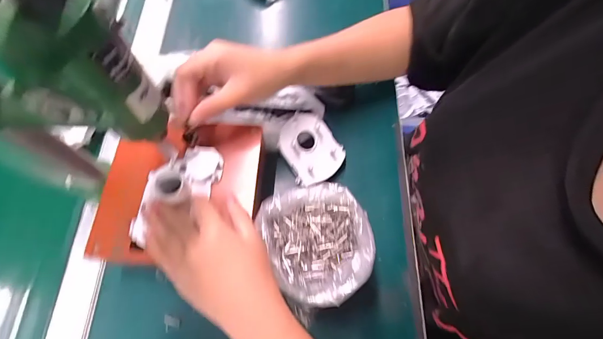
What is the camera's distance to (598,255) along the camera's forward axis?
189 millimetres

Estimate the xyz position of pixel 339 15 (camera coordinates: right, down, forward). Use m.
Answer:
(0.069, -0.278, 0.578)

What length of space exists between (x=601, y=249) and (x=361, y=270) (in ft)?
0.521

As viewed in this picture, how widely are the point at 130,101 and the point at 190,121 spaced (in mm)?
104

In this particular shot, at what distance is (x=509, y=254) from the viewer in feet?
0.723

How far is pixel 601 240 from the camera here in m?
0.190

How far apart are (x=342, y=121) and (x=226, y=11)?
0.876 feet

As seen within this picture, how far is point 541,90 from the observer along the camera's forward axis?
0.729 ft

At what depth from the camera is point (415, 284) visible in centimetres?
35.4

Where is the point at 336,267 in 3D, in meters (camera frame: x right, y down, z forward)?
(0.031, 0.089, 0.289)

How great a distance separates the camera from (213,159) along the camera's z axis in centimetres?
32.8

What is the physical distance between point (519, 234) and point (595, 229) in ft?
0.130

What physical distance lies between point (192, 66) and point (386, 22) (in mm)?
242

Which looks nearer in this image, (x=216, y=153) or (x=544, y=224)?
(x=544, y=224)

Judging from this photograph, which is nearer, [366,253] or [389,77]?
[366,253]

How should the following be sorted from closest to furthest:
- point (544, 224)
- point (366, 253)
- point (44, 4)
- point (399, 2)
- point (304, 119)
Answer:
point (44, 4), point (544, 224), point (366, 253), point (304, 119), point (399, 2)

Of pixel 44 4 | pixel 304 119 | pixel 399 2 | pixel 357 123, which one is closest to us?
pixel 44 4

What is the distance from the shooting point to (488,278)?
22.3 centimetres

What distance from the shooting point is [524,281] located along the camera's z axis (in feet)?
0.688

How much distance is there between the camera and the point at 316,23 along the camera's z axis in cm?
57.2

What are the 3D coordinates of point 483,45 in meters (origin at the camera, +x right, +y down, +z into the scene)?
(0.162, -0.110, 0.284)

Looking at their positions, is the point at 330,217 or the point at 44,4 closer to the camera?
the point at 44,4

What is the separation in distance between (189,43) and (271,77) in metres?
0.258
